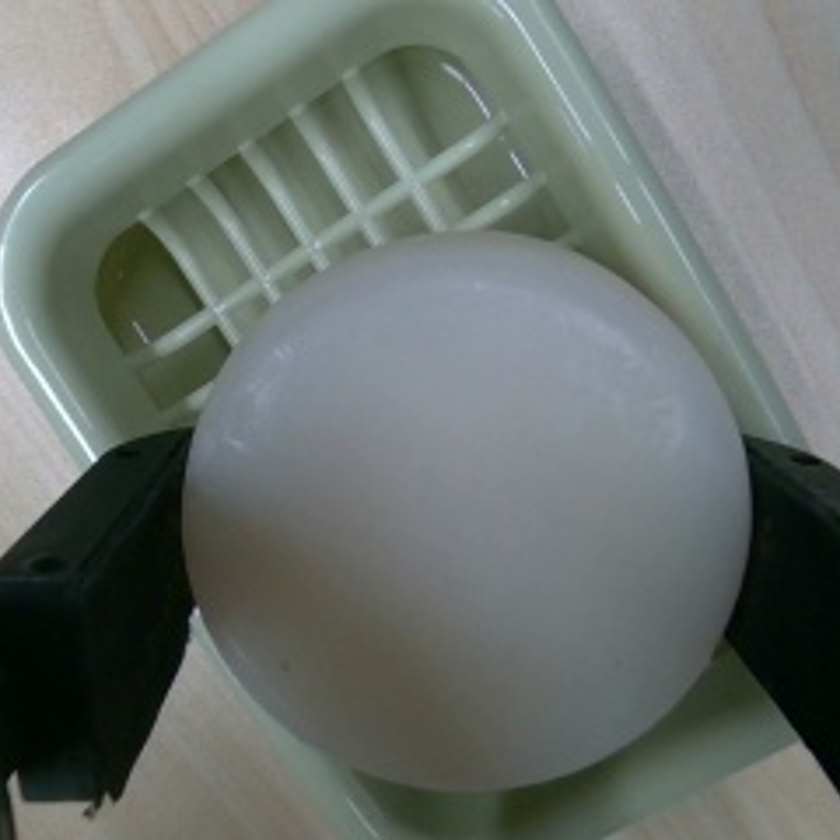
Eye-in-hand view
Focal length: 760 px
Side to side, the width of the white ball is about 2.3 in.
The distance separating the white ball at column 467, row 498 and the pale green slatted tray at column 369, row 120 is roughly 2.6 in.
